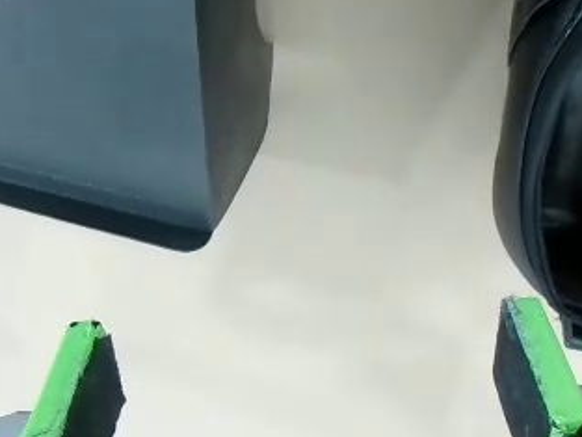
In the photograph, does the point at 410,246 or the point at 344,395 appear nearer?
the point at 410,246

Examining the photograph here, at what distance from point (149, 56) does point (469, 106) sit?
0.431 ft

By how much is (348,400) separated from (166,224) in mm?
179

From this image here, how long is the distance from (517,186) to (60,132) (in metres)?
0.152

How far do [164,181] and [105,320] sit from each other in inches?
7.03

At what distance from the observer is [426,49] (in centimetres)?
24.9

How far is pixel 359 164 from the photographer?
0.933 ft

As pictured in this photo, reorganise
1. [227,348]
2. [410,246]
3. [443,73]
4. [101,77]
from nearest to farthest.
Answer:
[101,77], [443,73], [410,246], [227,348]

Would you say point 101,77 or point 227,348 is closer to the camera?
point 101,77

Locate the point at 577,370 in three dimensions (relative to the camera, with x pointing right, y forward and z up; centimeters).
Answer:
(14.9, 32.5, -8.1)

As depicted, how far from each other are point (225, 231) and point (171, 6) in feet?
0.528

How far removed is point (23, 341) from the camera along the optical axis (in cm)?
41.2

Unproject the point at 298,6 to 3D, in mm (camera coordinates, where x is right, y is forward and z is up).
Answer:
(3, 250, 81)

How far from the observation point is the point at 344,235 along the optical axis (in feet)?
1.007

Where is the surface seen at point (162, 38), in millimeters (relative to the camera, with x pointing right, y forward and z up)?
(-36, 183, 50)

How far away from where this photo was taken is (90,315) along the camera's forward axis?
0.381m

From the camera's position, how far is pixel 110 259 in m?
0.350

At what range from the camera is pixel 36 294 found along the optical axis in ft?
1.255

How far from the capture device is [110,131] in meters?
0.218

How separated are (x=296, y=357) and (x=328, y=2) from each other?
0.637 feet

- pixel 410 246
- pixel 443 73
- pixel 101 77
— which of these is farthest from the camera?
pixel 410 246

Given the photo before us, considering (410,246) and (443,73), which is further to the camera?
(410,246)

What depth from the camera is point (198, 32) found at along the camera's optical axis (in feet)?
0.588
